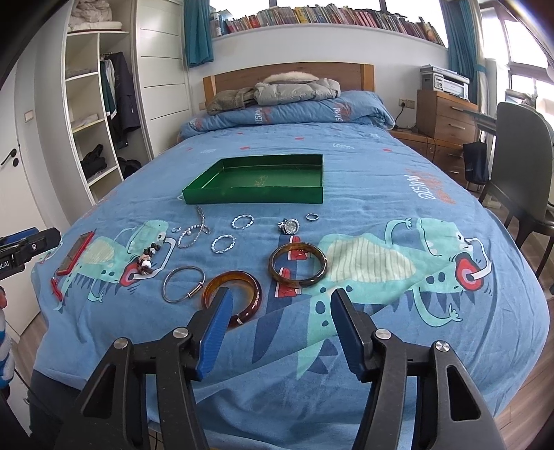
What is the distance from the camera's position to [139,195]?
1.817 ft

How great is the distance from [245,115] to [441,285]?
4.917 ft

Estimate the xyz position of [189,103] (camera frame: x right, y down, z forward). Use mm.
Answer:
(-961, -1377, 1754)

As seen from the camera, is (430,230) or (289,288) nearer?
(289,288)

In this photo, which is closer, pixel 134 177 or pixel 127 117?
pixel 134 177

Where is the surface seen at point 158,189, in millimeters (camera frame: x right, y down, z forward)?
(-375, -141, 556)

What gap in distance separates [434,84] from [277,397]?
82.66 inches

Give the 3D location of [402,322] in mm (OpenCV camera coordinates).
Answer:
(132, 94, 194)

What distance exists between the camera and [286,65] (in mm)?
1419

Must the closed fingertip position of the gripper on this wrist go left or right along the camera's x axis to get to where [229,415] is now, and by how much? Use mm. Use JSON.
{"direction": "left", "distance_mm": 56}

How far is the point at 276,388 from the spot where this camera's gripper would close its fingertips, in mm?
121

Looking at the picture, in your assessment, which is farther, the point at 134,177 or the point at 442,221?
the point at 134,177

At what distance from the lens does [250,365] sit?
191 millimetres

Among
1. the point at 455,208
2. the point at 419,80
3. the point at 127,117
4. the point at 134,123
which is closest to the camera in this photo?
the point at 455,208

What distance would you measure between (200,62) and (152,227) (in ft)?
6.505

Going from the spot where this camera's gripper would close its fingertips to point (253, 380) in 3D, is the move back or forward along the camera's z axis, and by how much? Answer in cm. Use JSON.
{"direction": "forward", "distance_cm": 3.6}

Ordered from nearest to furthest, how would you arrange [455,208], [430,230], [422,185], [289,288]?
1. [289,288]
2. [430,230]
3. [455,208]
4. [422,185]

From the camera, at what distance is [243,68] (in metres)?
1.481

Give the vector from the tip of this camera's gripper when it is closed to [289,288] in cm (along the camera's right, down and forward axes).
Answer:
(0.8, 2.7, 12.5)

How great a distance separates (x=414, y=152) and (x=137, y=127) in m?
1.858

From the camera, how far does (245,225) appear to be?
14.20 inches

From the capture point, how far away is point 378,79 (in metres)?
1.387

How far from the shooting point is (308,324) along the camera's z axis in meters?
0.212

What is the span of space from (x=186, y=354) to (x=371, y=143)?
967 millimetres

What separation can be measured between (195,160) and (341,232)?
0.667 meters

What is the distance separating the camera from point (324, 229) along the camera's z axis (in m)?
0.332

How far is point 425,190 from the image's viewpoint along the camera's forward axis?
1.375 feet
